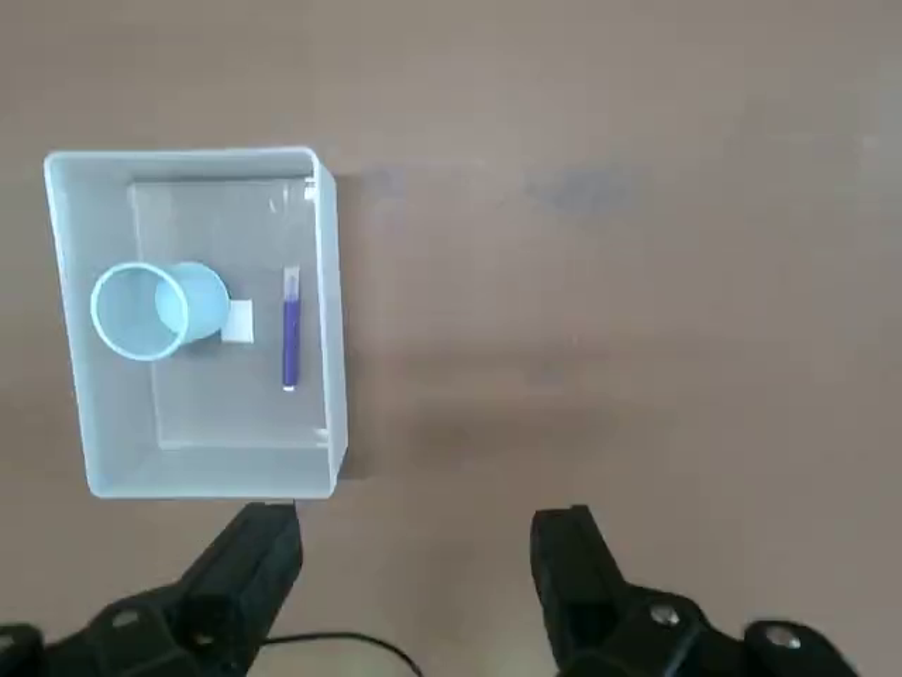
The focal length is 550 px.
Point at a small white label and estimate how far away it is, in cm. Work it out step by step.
Location: (240, 325)
Edge pixels: (237, 301), (237, 342)
Span in the image = 342 - 301 = 41 px
Actual span ≈ 4.5 cm
Depth = focal length × actual span / span in the image = 550 × 4.5 / 41 = 60.4 cm
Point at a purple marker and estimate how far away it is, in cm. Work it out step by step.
Location: (292, 274)
Edge pixels: (291, 267), (291, 391)
Span in the image = 391 - 267 = 124 px
Actual span ≈ 13.6 cm
Depth = focal length × actual span / span in the image = 550 × 13.6 / 124 = 60.3 cm
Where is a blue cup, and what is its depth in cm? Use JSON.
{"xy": [151, 309], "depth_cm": 58.8}
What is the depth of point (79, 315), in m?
0.504
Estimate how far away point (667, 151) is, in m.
0.552
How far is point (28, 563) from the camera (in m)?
0.647
